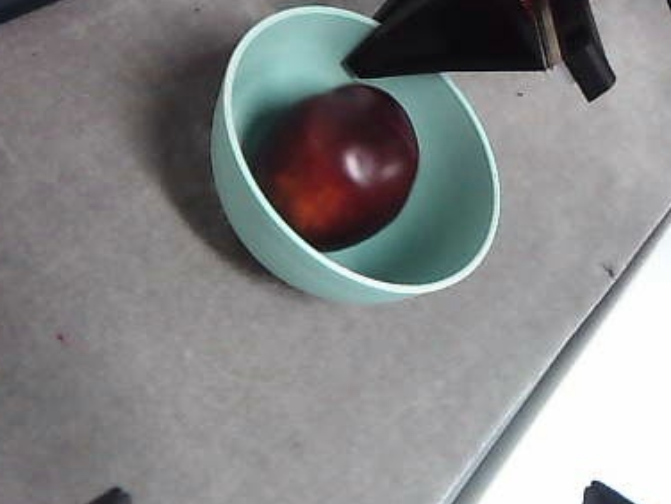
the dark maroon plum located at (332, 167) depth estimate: 29.7 centimetres
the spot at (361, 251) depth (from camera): 34.2 centimetres
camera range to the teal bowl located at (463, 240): 32.0 centimetres
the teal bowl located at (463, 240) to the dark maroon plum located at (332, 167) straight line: 6.2 centimetres
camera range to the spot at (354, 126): 29.9 centimetres
